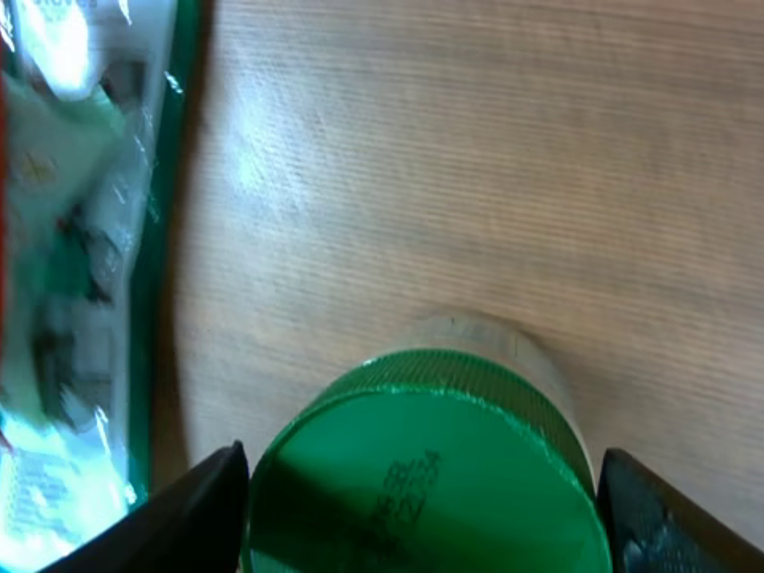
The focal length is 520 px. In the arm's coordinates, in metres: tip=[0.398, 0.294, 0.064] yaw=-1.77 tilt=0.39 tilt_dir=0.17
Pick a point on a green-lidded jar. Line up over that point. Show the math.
Green-lidded jar: pixel (425, 471)
Spot straight below the gripper: (421, 475)
Offset right in the image ~ 0.002 m
Offset up in the image ~ 0.005 m
Image right, in the arm's axes = (cos(yaw), sin(yaw)) = (cos(-1.77), sin(-1.77)) = (-0.198, -0.980)
Image up, in the arm's axes = (-sin(yaw), cos(yaw)) = (0.980, -0.198)
Move = offset right * image right + offset up * image up = 0.002 * (-0.198, -0.980) + 0.005 * (0.980, -0.198) = (0.005, -0.003) m
Target = tip + move = (0.398, 0.294) + (0.005, -0.003) = (0.403, 0.291) m
Length of the move = sqrt(0.005**2 + (-0.003)**2) = 0.006 m
Lined up to begin with (within 0.02 m)? 0.006 < 0.02, so yes
